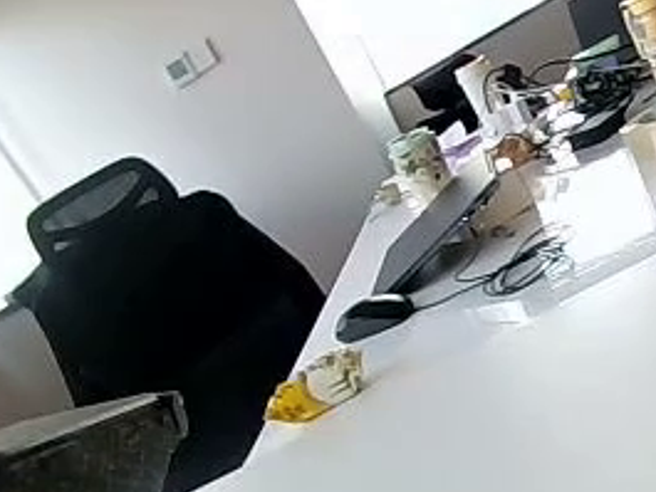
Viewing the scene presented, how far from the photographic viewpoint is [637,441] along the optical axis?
38.9 centimetres

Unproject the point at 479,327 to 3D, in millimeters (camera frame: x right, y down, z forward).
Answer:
(143, 77, 701)

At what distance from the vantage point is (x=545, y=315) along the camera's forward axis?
0.64m

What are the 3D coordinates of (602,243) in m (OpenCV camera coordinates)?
(0.274, -0.005, 0.726)

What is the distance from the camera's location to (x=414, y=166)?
121.2 cm

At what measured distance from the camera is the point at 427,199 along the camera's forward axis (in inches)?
47.42

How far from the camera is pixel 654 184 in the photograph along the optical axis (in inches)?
31.51

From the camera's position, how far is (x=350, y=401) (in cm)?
71.1

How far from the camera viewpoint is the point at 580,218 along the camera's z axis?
0.84m

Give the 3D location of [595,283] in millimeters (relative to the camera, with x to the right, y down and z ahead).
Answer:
(235, 30, 639)

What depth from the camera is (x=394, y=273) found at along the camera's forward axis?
3.166ft

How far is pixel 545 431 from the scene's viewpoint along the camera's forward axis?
0.46 meters
